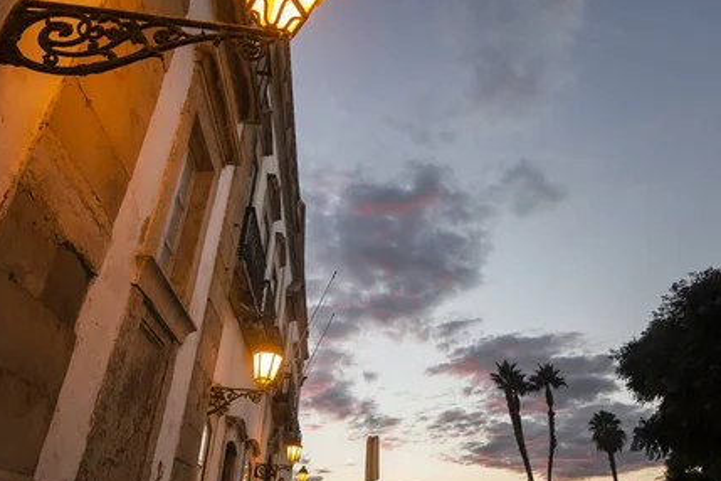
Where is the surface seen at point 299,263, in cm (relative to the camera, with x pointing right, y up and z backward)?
(-203, -74, -1790)

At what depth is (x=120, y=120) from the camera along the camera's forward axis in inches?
144

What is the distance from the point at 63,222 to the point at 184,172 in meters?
3.00

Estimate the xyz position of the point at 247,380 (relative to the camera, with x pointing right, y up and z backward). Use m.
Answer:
(-2.18, -2.72, -10.44)

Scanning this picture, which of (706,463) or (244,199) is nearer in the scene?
(244,199)

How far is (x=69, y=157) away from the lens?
3.12m

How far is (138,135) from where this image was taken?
395 cm

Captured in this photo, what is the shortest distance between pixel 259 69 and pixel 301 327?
46.7ft

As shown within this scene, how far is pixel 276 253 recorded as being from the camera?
1318 centimetres

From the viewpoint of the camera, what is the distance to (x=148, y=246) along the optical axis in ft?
14.7

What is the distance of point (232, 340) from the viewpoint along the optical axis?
30.1 feet

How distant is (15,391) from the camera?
2767mm

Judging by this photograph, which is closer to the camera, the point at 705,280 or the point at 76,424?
the point at 76,424

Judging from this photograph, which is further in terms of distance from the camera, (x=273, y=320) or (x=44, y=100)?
(x=273, y=320)

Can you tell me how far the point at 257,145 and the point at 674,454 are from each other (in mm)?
20663

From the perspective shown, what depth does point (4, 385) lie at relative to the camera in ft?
8.73

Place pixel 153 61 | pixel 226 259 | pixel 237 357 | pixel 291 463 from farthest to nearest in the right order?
1. pixel 291 463
2. pixel 237 357
3. pixel 226 259
4. pixel 153 61

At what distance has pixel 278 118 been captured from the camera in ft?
36.4

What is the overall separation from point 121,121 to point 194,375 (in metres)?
3.40

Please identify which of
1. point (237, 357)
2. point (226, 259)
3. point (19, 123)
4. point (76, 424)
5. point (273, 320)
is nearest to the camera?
point (19, 123)

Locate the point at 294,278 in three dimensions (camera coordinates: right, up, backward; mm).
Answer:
(-2150, -1225, -17514)

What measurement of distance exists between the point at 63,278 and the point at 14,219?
61 centimetres

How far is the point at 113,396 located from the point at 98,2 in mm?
2739
